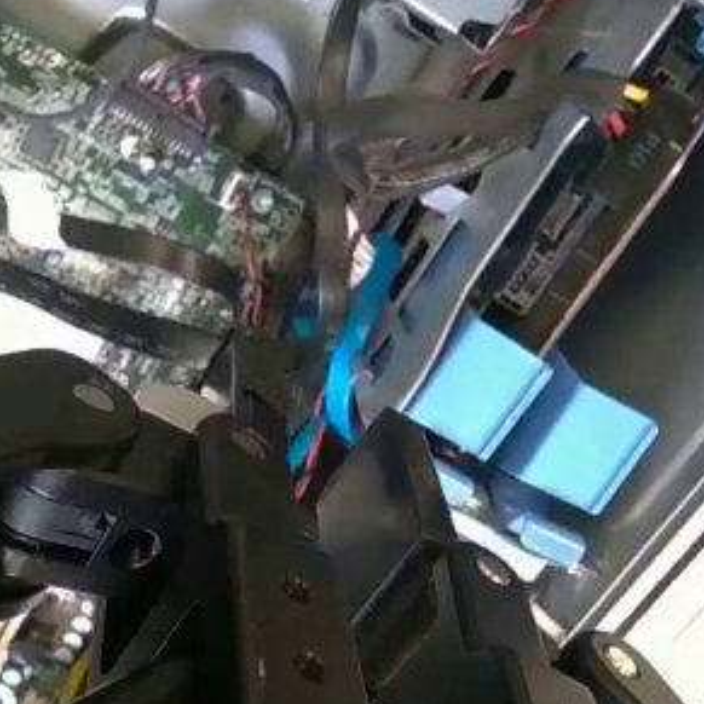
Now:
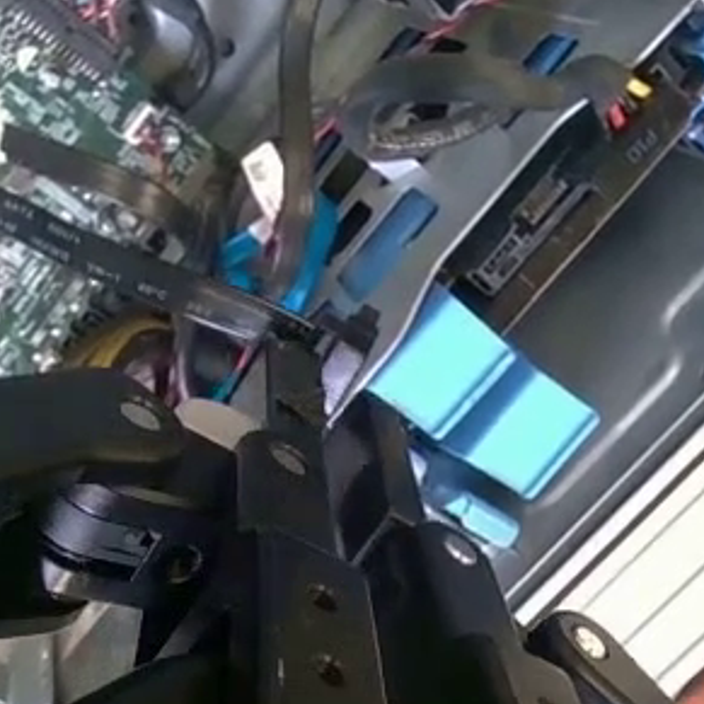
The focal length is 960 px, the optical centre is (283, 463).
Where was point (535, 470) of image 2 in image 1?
[598, 485]
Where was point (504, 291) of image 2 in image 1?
[535, 309]
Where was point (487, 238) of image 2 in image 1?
[513, 258]
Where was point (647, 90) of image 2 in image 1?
[643, 94]
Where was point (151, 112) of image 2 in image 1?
[241, 179]
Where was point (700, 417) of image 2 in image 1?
out of view
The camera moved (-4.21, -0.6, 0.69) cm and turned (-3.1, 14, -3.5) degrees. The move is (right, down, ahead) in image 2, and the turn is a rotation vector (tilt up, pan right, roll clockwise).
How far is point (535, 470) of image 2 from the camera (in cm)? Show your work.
Same point in image 1: (598, 485)
Lens distortion: small
Corrected for the turn = (598, 485) rotated by (3.1, -14, 3.5) degrees = (353, 444)
Shift in x = 353 - 535 = -182 px
Pixels from centre = 353 - 283 = 70 px
Depth = (focal length * move right - pixels from centre * move ahead) / shift = (960 * (-4.21) - 70 * 0.69) / (-182) = (-4041.6 - 48.3) / (-182) = -4089.9 / (-182) = 22.5 cm
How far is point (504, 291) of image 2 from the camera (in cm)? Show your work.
Same point in image 1: (535, 309)
Lens distortion: small
Corrected for the turn = (535, 309) rotated by (3.1, -14, 3.5) degrees = (306, 269)
Shift in x = 306 - 504 = -198 px
Pixels from centre = 306 - 283 = 23 px
Depth = (focal length * move right - pixels from centre * move ahead) / shift = (960 * (-4.21) - 23 * 0.69) / (-198) = (-4041.6 - 15.87) / (-198) = -4057.47 / (-198) = 20.5 cm
